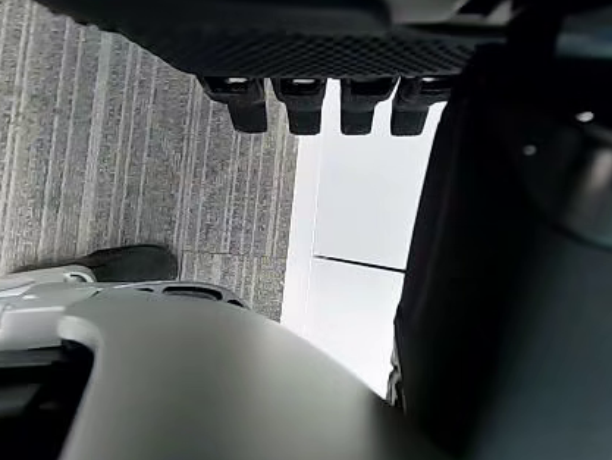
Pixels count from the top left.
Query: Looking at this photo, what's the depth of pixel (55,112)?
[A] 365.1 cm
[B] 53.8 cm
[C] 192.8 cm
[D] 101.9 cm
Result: B
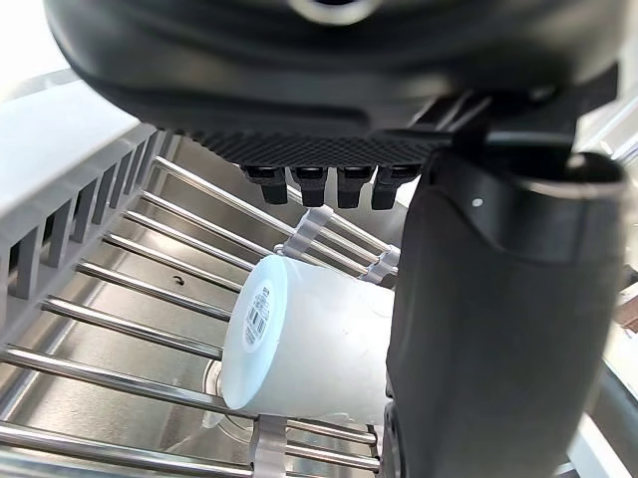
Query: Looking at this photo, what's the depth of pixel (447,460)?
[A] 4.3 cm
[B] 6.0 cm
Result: B
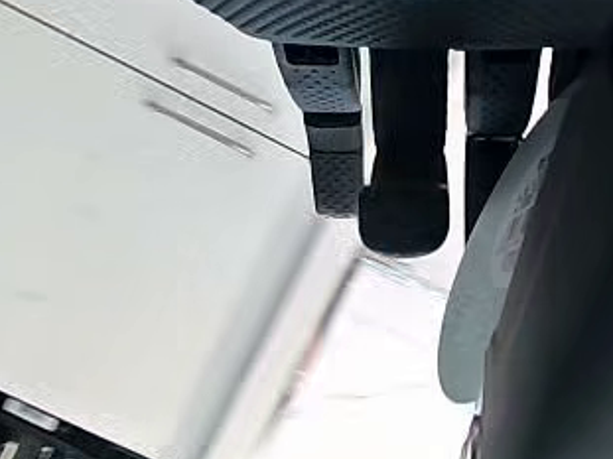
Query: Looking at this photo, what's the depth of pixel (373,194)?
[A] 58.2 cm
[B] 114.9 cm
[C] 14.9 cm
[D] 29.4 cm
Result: C
